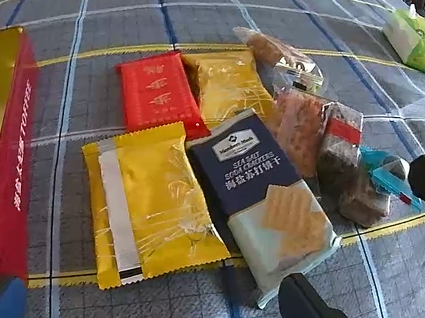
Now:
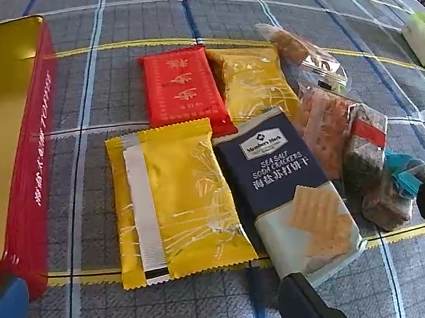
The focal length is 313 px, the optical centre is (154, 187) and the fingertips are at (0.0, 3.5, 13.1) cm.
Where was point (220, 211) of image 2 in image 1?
[192, 212]
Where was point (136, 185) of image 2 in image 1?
[111, 189]
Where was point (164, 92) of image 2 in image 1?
[140, 97]
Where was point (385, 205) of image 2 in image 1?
[361, 201]
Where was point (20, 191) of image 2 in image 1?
out of view
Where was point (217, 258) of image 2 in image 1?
[190, 257]
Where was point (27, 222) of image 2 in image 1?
[6, 226]
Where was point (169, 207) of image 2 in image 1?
[143, 209]
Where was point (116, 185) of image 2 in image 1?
[93, 190]
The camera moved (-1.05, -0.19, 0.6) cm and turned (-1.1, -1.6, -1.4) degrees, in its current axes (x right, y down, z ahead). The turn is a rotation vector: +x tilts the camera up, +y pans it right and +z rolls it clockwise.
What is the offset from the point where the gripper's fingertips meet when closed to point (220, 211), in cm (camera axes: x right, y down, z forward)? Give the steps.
In image 1: (192, 212)
Lens distortion: small
Without the rotation = (192, 212) rotated by (1.1, 1.6, 1.4) degrees = (200, 207)
Disparity in x = 200 − 220 = -20 px
Pixels from centre = 200 − 154 = 46 px
Depth = (focal length × move right − pixels from centre × move ahead) ÷ disparity = (313 × (-1.05) − 46 × 0.6) ÷ (-20) = (-328.65 − 27.6) ÷ (-20) = -356.25 ÷ (-20) = 17.8 cm
Right of the camera = (x − centre x) × depth ÷ focal length = (220 − 154) × 17.8 ÷ 313 = 3.8 cm
Down from the camera = (y − centre y) × depth ÷ focal length = (211 − 187) × 17.8 ÷ 313 = 1.4 cm
From the fingertips = (right, down, depth) − fingertips = (3.8, 1.4, 17.8) − (0.0, 3.5, 13.1) = (3.8, -2.1, 4.7) cm
Between the fingers? no
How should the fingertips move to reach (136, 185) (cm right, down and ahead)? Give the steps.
In image 1: (111, 189)
Lens distortion: small
Without the rotation = (111, 189) rotated by (1.1, 1.6, 1.4) degrees = (120, 182)
Disparity in x = 120 − 136 = -16 px
Pixels from centre = 120 − 154 = -34 px
Depth = (focal length × move right − pixels from centre × move ahead) ÷ disparity = (313 × (-1.05) − (-34) × 0.6) ÷ (-16) = (-328.65 − (-20.4)) ÷ (-16) = -308.25 ÷ (-16) = 19.3 cm
Right of the camera = (x − centre x) × depth ÷ focal length = (136 − 154) × 19.3 ÷ 313 = -1.1 cm
Down from the camera = (y − centre y) × depth ÷ focal length = (185 − 187) × 19.3 ÷ 313 = -0.1 cm
From the fingertips = (right, down, depth) − fingertips = (-1.1, -0.1, 19.3) − (0.0, 3.5, 13.1) = (-1.1, -3.6, 6.2) cm
Between the fingers? no
